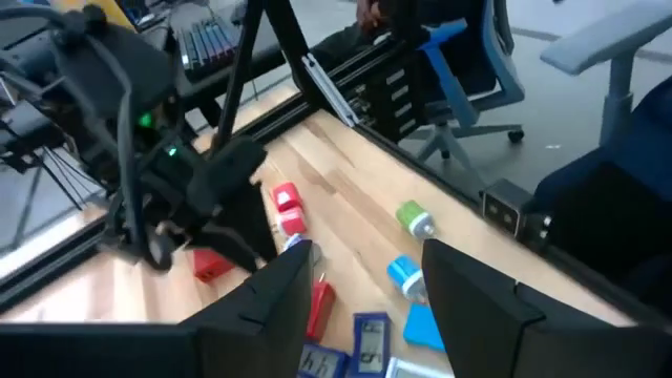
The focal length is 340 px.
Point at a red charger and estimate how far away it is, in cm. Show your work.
Pixel: (322, 290)
Opposite edges: (309, 339), (328, 282)
Apparent span = √((328 − 309)² + (339 − 282)²) = 60 px
Actual span ≈ 5.9 cm
Depth = focal length × actual span / apparent span = 340 × 5.9 / 60 = 33.4 cm
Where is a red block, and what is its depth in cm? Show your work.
Pixel: (286, 193)
Opposite edges: (274, 201), (299, 193)
Apparent span = √((299 − 274)² + (201 − 193)²) = 26 px
Actual span ≈ 3.7 cm
Depth = focal length × actual span / apparent span = 340 × 3.7 / 26 = 48.4 cm
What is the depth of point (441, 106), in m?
1.155
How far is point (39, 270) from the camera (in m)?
0.592
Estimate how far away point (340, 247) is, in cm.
42.7
